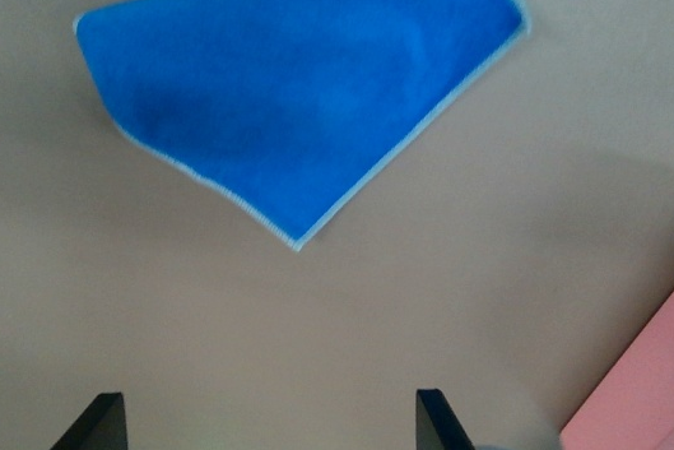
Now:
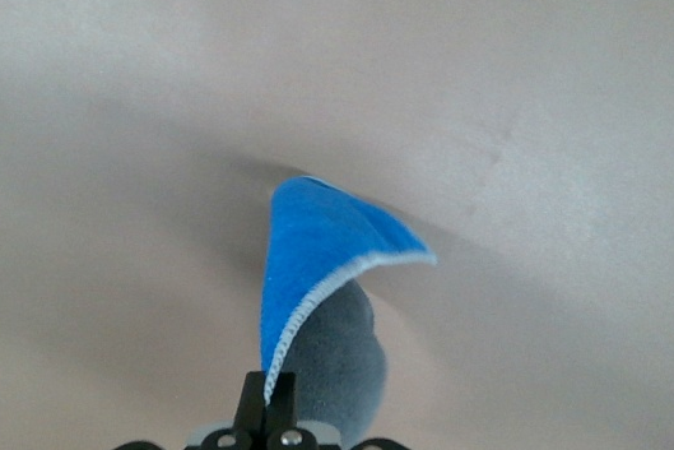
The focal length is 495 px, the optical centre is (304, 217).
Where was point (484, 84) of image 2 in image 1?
out of view
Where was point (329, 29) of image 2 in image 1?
out of view
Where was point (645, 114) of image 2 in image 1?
out of view
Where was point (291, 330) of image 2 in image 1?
moved
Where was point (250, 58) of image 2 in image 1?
out of view
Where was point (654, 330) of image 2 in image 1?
[539, 17]
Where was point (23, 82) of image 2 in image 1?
out of view
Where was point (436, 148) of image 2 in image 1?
out of view
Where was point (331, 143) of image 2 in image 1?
out of view
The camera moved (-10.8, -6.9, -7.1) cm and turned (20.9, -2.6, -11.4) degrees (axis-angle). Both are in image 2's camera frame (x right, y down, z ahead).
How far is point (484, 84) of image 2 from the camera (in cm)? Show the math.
Match in image 1: out of view, so can't triangulate
Depth by eye ≈ 39.9 cm
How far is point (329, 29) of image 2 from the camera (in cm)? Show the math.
Match in image 1: out of view, so can't triangulate
Depth by eye ≈ 41.6 cm
